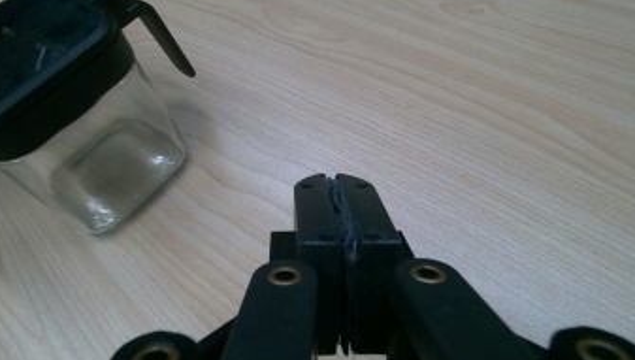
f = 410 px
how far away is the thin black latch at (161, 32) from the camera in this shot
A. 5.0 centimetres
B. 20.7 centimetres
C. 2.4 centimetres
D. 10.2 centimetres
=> B.
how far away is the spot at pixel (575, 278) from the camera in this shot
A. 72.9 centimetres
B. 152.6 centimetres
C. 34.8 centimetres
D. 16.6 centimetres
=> D.
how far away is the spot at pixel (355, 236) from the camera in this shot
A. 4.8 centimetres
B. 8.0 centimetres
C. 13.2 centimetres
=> B.
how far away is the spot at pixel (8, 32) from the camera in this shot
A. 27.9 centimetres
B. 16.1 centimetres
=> B.
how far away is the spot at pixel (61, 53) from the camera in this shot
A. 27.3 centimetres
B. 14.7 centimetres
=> B.
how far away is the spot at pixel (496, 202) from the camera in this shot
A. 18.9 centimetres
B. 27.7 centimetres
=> A.
